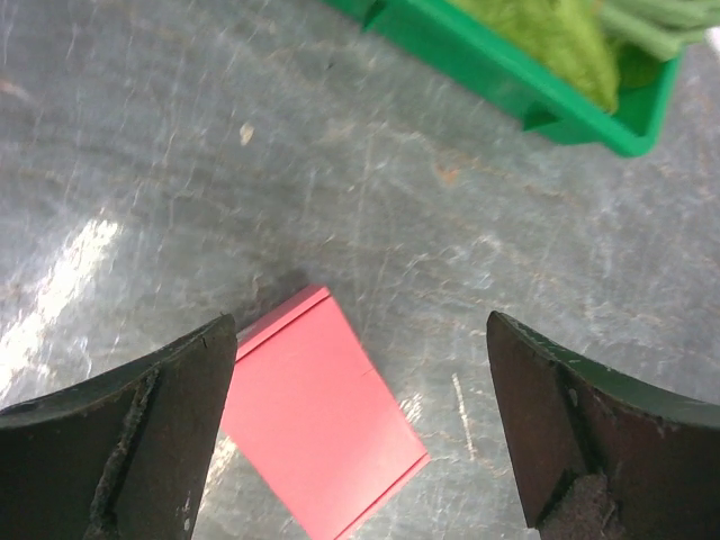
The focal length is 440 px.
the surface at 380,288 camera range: 27 cm
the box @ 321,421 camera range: 24 cm
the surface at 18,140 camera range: 19 cm
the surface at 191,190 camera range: 22 cm
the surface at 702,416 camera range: 7 cm
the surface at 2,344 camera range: 20 cm
